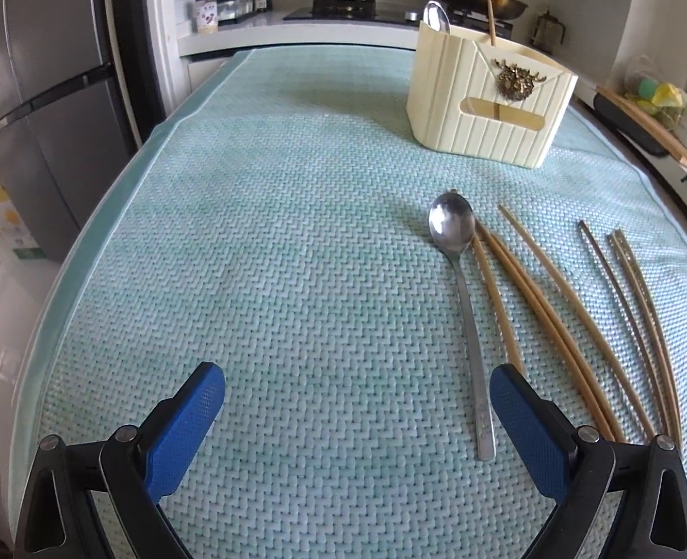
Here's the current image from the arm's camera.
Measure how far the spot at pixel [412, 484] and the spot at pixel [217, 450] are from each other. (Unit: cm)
9.6 centimeters.

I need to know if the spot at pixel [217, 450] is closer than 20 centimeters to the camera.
Yep.

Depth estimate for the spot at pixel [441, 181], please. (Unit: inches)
10.7 inches.

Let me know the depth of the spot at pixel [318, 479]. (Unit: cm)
12.8 centimeters.

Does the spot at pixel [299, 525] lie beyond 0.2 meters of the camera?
Nope.

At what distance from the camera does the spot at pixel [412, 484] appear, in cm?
12.6 centimeters.

